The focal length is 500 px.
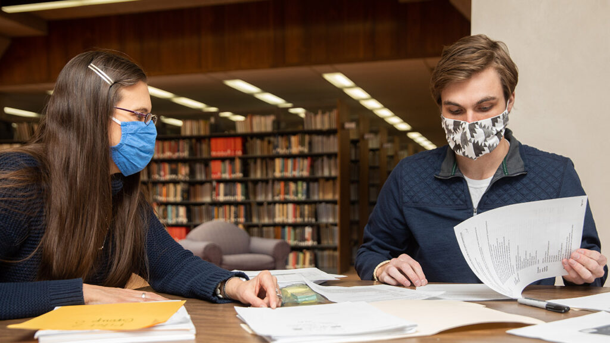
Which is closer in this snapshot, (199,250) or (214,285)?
(214,285)

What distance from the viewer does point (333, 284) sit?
129 cm

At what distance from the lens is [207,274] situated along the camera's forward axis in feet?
3.88

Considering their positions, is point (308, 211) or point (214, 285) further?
point (308, 211)

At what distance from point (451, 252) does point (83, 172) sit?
1069 millimetres

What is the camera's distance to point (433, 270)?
61.4 inches

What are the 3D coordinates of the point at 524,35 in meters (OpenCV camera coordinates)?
(0.88, -0.55, 1.99)

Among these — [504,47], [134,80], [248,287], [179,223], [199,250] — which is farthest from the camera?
[179,223]

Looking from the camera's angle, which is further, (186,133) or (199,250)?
(186,133)

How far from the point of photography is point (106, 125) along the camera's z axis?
1268 millimetres

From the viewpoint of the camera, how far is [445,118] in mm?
1535

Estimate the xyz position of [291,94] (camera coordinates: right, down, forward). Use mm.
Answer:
(-215, -1230, 7988)

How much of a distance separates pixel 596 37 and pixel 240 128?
18.4 ft

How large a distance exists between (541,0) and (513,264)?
135cm

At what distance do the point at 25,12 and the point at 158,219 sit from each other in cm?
616

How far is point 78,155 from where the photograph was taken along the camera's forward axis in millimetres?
1199

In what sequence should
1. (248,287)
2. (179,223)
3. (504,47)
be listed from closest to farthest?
(248,287), (504,47), (179,223)

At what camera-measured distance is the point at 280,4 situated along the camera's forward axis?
6.09 meters

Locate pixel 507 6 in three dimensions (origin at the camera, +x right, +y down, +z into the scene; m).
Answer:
(0.82, -0.67, 2.03)

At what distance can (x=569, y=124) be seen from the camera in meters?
1.92

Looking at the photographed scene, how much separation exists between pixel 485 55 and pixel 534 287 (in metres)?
0.69

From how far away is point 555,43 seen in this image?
1.95 meters

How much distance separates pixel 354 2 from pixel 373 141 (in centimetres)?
367
